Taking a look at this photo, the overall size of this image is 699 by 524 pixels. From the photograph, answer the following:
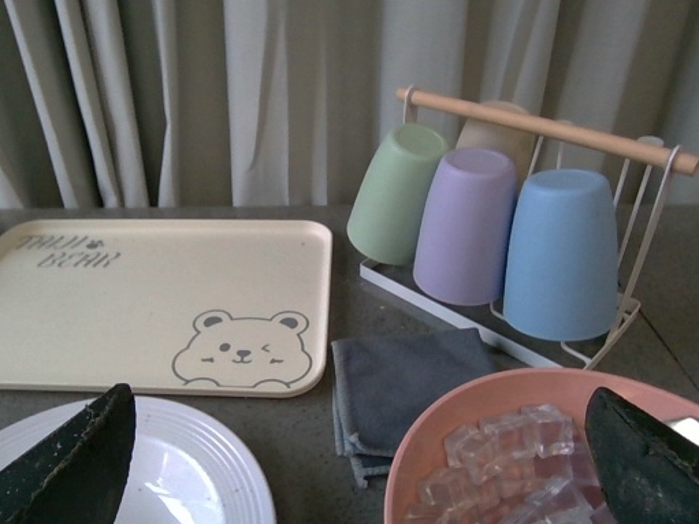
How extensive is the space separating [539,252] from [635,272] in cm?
10.8

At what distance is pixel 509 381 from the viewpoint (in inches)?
11.76

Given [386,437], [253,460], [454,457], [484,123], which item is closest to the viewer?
[454,457]

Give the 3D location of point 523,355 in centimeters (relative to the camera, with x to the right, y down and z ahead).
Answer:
(13.9, 7.5, 44.5)

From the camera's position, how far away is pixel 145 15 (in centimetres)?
56.8

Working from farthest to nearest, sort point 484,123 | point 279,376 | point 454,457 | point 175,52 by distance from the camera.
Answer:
point 175,52
point 484,123
point 279,376
point 454,457

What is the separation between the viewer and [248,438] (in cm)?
37.7

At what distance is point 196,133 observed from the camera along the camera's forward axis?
644 mm

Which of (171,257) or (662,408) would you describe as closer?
(662,408)

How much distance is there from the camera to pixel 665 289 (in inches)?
21.66

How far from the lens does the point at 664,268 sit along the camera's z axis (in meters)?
0.58

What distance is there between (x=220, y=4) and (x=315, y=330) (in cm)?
35.9

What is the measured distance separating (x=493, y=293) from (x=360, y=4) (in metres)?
0.35

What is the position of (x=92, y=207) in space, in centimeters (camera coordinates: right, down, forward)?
(-33.5, -7.2, 69.1)

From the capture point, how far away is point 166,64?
0.58 meters

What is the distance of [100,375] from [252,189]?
317 millimetres

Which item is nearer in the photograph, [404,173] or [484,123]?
[404,173]

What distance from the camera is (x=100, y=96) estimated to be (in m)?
0.60

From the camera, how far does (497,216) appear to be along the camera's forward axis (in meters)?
0.39

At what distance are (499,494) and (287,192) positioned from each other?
469 mm

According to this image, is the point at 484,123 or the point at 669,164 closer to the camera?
the point at 669,164

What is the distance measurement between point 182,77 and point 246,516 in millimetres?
479

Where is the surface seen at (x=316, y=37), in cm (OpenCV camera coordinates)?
(-3.5, -23.6, 57.7)
